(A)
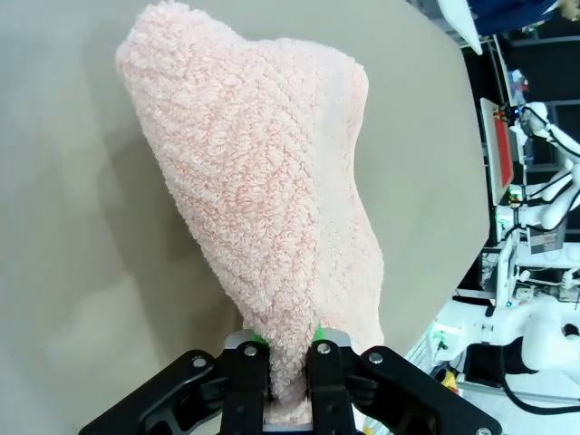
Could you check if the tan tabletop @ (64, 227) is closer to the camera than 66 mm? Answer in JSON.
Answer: {"answer": false}
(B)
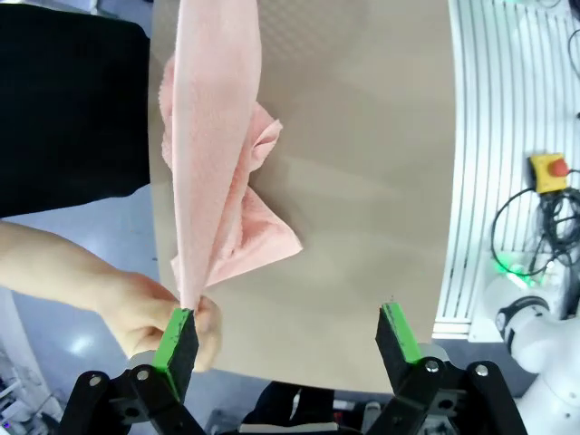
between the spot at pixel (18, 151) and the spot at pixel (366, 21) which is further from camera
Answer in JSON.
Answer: {"answer": "spot at pixel (366, 21)"}
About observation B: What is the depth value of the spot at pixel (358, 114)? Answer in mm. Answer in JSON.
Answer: {"answer_mm": 535}
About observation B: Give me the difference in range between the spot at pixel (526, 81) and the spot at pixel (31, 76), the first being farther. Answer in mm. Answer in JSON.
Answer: {"answer_mm": 190}
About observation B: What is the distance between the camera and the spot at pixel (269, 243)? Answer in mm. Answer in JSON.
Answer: {"answer_mm": 626}
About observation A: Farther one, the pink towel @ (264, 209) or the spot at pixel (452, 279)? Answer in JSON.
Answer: {"answer": "spot at pixel (452, 279)"}
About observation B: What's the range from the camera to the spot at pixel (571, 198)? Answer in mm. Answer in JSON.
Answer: {"answer_mm": 567}
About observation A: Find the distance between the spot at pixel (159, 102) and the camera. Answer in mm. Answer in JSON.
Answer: {"answer_mm": 100}
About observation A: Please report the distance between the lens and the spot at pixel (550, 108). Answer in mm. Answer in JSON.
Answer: {"answer_mm": 2967}
